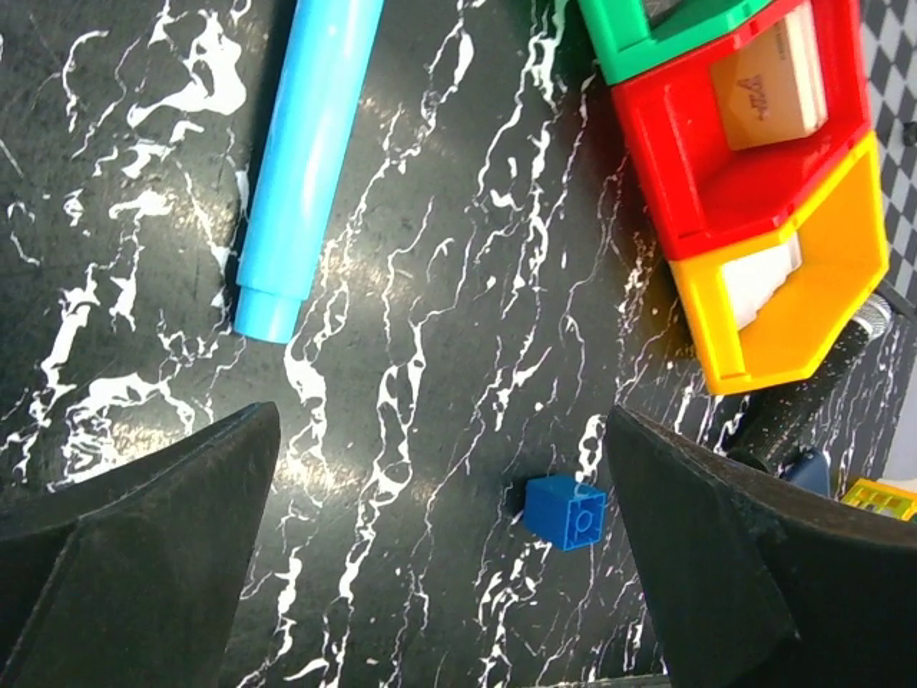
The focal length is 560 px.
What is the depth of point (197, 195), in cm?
23.8
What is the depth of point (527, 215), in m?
0.34
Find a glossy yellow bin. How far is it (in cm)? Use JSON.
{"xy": [838, 222], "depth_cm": 44.6}
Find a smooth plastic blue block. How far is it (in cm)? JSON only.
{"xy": [565, 509], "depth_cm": 33.4}
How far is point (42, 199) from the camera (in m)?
0.21
